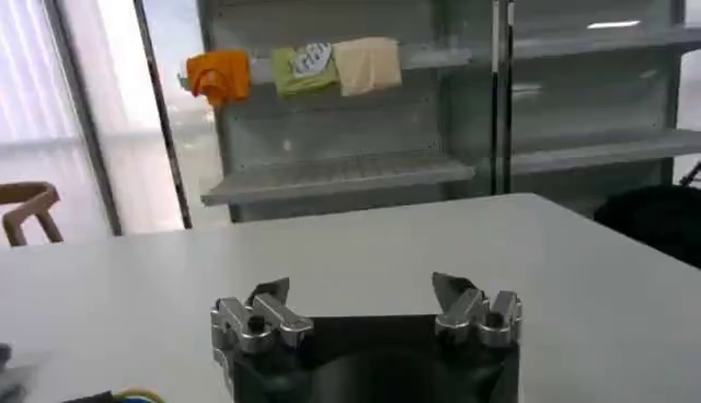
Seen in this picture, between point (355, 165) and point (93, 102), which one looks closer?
point (355, 165)

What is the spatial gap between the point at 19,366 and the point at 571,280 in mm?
517

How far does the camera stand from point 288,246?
19.79 inches

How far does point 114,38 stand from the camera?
5.143 feet

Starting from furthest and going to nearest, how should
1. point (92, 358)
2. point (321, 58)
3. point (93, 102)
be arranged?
point (93, 102), point (321, 58), point (92, 358)

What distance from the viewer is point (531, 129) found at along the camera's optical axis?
1527 mm

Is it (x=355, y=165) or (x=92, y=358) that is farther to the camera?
(x=355, y=165)

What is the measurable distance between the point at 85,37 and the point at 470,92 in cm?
166.2

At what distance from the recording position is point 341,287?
0.386 metres

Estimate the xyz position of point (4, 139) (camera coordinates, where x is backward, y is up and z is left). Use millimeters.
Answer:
(-1662, 314, 1637)

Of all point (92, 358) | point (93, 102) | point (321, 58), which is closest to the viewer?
point (92, 358)

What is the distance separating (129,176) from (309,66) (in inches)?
47.34

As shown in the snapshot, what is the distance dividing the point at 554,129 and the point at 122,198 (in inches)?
81.26

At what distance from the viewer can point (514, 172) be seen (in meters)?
1.162

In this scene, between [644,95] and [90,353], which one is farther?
[644,95]

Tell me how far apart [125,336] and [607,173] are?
1.868m

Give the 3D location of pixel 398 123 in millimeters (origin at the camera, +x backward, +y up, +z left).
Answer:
(-1496, 348, -188)

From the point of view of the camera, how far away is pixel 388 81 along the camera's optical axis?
42.81 inches

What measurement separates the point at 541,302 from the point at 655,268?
0.143 m

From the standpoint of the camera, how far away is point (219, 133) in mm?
1442

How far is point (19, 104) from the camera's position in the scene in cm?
162.7

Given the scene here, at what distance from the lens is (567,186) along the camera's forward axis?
1.574 meters

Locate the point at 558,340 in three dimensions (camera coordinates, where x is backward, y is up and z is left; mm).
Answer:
(-284, -107, -164)
